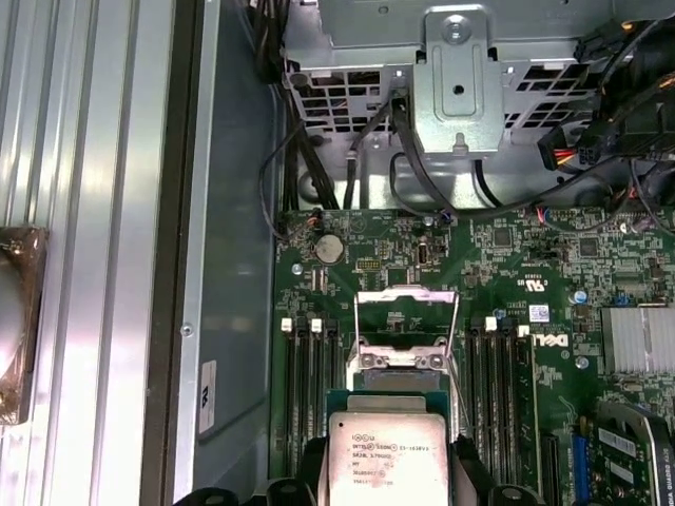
camera range to the point at (534,461): 27cm
camera range to the point at (581,264): 29cm
camera range to the cpu cover at (406,296): 29cm
